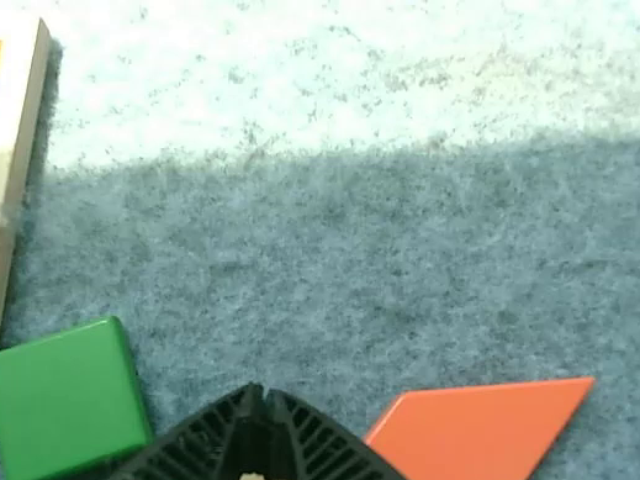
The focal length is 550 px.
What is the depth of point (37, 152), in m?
0.164
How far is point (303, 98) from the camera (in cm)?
16.8
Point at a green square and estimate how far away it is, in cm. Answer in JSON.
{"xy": [67, 400], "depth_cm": 13.7}
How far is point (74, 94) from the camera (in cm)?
16.9
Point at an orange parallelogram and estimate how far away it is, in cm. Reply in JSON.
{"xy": [479, 432], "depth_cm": 13.4}
